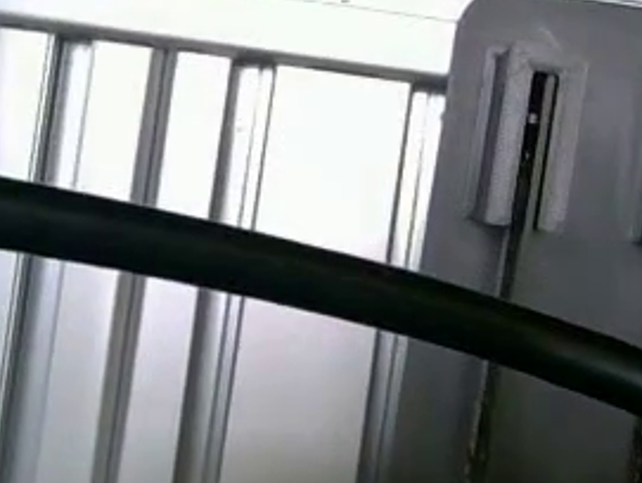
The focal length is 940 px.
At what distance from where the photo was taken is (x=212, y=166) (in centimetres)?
20.8

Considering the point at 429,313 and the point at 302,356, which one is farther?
the point at 302,356

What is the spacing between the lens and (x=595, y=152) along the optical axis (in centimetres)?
19.4

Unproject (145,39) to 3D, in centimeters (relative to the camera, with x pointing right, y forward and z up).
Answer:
(-3.8, 20.6, 4.5)

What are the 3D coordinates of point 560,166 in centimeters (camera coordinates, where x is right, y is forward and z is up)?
(4.5, 17.2, 1.4)

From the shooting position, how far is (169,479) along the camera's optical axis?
21.2 cm

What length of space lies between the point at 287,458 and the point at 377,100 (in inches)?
3.20

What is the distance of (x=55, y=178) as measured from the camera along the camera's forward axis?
211mm

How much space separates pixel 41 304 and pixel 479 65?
0.109m

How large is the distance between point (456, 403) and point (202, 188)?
72 mm

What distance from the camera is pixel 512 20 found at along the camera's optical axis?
194mm

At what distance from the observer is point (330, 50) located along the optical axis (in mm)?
203

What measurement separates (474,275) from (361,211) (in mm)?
29

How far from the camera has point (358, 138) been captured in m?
0.206

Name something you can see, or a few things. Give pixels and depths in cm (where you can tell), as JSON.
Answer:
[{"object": "ribbed aluminium table", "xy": [117, 308], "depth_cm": 21.1}, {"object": "thick black cable", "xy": [235, 247]}]

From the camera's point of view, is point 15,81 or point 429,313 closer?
point 429,313

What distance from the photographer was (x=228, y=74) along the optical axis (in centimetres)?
20.7
